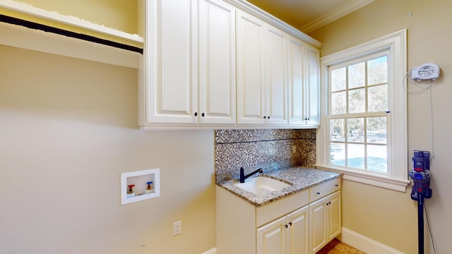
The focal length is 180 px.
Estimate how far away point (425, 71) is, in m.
1.52
